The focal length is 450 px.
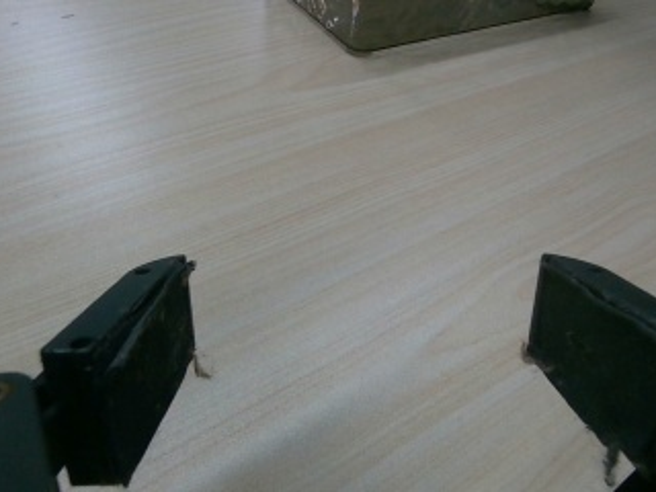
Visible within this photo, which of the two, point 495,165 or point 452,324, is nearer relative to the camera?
point 452,324

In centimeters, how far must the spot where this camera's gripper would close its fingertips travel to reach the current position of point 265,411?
6.5

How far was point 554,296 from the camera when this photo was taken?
0.305 feet

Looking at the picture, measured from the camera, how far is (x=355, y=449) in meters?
0.141

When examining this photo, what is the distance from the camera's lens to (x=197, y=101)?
0.256 metres

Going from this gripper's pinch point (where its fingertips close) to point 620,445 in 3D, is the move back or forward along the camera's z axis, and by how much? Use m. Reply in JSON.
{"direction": "back", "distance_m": 0.037}

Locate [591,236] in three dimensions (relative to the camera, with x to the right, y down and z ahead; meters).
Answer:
(0.127, -0.004, 0.214)

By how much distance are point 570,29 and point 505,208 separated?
0.824 ft

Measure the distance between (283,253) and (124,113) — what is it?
0.130 meters

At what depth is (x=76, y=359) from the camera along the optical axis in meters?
0.063

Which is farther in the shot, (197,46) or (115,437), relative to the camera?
(197,46)

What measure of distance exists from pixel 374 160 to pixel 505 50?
0.180m

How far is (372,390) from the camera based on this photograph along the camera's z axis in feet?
0.507

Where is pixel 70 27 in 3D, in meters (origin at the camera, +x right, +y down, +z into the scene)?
(-0.173, -0.147, 0.298)

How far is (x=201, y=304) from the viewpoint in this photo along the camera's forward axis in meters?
0.170

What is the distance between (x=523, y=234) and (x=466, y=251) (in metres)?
0.033

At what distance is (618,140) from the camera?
270 millimetres

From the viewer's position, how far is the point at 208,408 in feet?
0.476

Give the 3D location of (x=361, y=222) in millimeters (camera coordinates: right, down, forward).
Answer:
(16, -11, 206)

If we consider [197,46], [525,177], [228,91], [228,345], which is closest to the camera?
[228,345]

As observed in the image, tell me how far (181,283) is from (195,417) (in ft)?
0.233

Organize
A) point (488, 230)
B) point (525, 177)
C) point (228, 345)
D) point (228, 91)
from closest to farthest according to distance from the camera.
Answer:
point (228, 345) < point (488, 230) < point (525, 177) < point (228, 91)

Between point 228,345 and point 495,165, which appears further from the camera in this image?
point 495,165

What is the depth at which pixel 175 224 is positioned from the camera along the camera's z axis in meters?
0.195

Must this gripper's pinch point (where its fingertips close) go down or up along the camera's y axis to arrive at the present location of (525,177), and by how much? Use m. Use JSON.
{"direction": "up", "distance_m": 0.044}

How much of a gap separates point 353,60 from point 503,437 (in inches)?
9.79

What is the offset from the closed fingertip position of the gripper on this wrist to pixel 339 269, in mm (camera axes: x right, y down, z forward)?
(-5, 2, 74)
